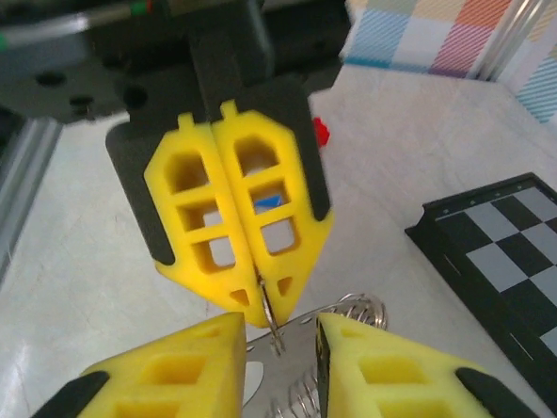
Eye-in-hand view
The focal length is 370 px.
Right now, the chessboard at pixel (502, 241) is 33 centimetres from the gripper tips.
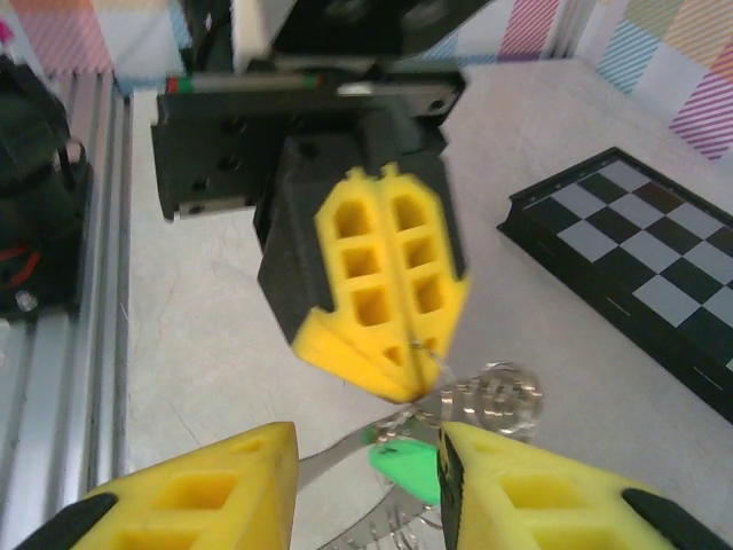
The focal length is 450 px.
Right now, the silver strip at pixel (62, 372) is 33 centimetres from the gripper tips.
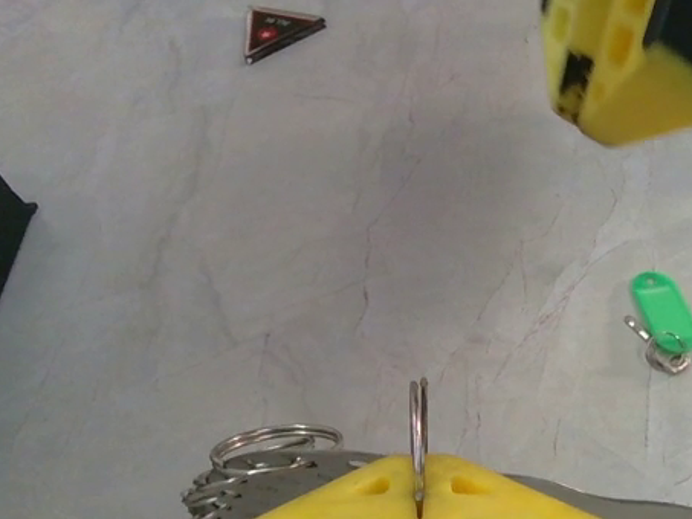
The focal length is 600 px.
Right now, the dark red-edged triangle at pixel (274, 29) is 44 centimetres from the gripper tips.
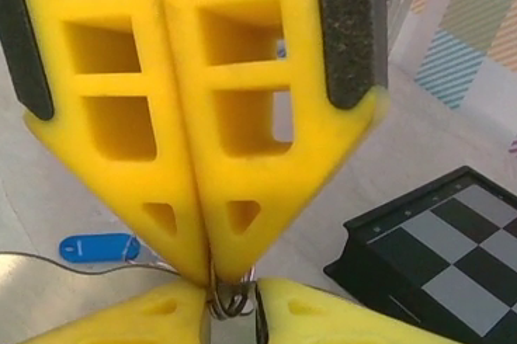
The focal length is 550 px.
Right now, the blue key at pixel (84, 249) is 26 centimetres from the gripper tips.
